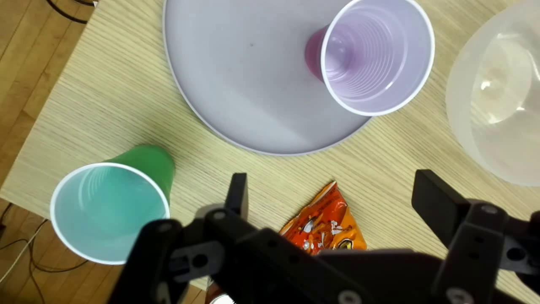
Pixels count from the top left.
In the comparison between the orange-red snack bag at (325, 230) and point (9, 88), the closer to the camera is the orange-red snack bag at (325, 230).
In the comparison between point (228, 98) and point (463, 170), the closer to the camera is point (228, 98).
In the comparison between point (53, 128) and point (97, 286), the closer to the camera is point (53, 128).
